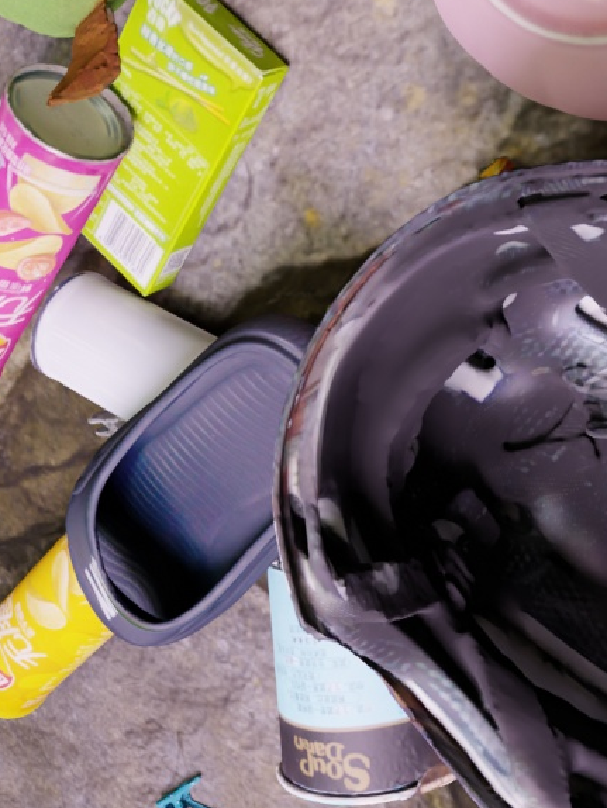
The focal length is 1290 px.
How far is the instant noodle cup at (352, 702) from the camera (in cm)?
67.7
